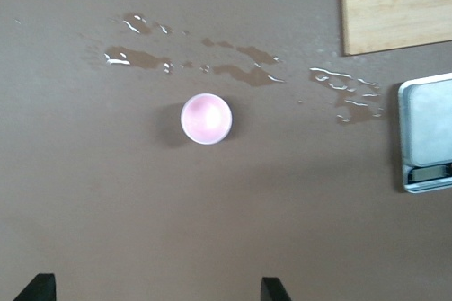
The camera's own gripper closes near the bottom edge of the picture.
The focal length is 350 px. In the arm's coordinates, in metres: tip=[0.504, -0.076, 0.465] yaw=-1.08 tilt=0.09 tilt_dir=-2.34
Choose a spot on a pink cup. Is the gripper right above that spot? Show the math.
Pink cup: pixel (207, 115)
Spot straight below the gripper: (168, 155)
Gap right in the image ~ 0.065 m
Gap up in the image ~ 0.072 m
Image right, in the arm's axes = (cos(yaw), sin(yaw)) = (cos(-1.08), sin(-1.08)) = (0.471, -0.882)
Image up, in the arm's axes = (-sin(yaw), cos(yaw)) = (0.882, 0.471)
Move = gap right * image right + gap up * image up = 0.065 * (0.471, -0.882) + 0.072 * (0.882, 0.471) = (0.094, -0.023) m
Target = tip + move = (0.504, -0.076) + (0.094, -0.023) = (0.598, -0.099) m
Length of the move = sqrt(0.094**2 + (-0.023)**2) = 0.097 m
Lined up (within 0.02 m)? 0.097 >= 0.02, so no
